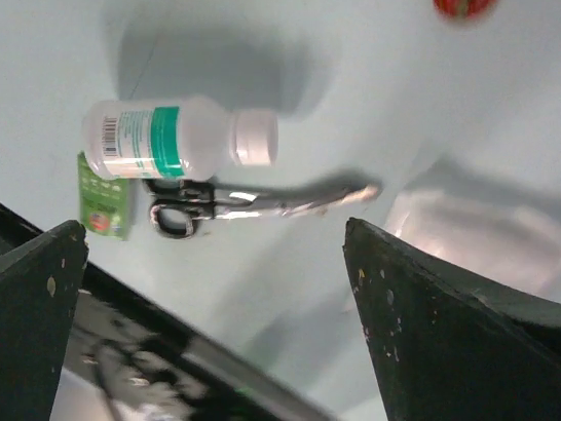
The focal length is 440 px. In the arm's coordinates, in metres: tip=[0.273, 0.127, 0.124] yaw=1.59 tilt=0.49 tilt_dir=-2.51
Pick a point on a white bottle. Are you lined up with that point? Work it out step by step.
White bottle: pixel (153, 139)
Where the gripper would land: (262, 139)
Gap right in the picture ~ -0.054 m
Gap up in the picture ~ -0.003 m
Picture right, in the arm's axes = (cos(yaw), sin(yaw)) = (cos(1.59), sin(1.59)) = (-0.019, 1.000)
Picture up, in the arm's axes = (-sin(yaw), cos(yaw)) = (-1.000, -0.019)
Move = gap right * picture right + gap up * picture up = -0.054 * (-0.019, 1.000) + (-0.003) * (-1.000, -0.019) = (0.004, -0.054) m
New position = tip + move = (0.273, 0.127) + (0.004, -0.054) = (0.277, 0.073) m
Distance to move = sqrt(0.004**2 + (-0.054)**2) = 0.054 m
Lined up (within 0.02 m)? 0.054 >= 0.02, so no
